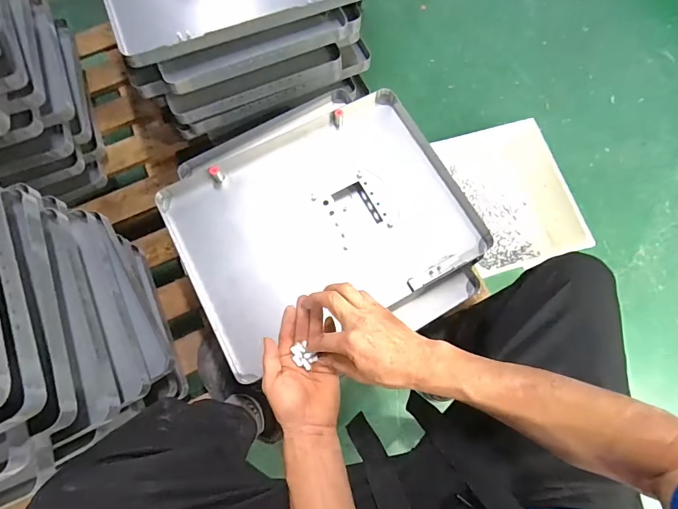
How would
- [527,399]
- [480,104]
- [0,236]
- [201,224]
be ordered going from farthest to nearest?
[480,104], [201,224], [0,236], [527,399]

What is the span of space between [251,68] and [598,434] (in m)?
0.726

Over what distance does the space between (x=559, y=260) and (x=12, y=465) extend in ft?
2.313

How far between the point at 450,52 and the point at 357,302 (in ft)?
3.486

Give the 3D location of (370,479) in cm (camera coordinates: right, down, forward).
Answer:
(3.5, 25.1, 42.8)

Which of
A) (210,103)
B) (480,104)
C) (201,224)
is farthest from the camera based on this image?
(480,104)

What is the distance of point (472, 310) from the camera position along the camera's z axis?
2.522 ft

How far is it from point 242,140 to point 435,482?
2.050ft

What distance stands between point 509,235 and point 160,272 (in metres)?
0.856

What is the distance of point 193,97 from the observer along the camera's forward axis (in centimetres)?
71.3

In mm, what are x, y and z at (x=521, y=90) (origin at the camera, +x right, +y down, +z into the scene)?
(543, -487, 1146)

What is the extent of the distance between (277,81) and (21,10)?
0.568 m

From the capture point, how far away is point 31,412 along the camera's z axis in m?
0.410

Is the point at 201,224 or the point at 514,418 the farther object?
the point at 201,224

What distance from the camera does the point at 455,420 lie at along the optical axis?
1.506 ft

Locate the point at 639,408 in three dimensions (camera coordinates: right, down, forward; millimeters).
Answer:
(250, 128, 321)

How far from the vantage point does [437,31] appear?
1.211 meters

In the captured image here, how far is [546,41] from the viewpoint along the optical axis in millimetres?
1198

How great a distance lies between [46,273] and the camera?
1.760ft

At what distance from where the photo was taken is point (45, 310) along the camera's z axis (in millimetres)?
518

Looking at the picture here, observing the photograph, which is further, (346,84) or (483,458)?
(346,84)

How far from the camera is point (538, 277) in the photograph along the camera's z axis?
52.7 centimetres

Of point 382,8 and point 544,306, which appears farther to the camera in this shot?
point 382,8
